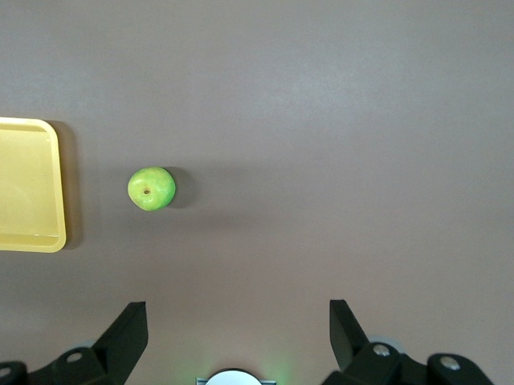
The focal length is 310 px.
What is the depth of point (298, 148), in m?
0.593
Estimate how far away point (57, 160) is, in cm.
57.9
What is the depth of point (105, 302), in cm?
67.6
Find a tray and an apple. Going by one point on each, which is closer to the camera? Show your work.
Tray: pixel (30, 188), depth ≈ 61.8 cm
Apple: pixel (150, 188), depth ≈ 54.6 cm
Depths: 54.6 < 61.8
Closer to the camera: apple
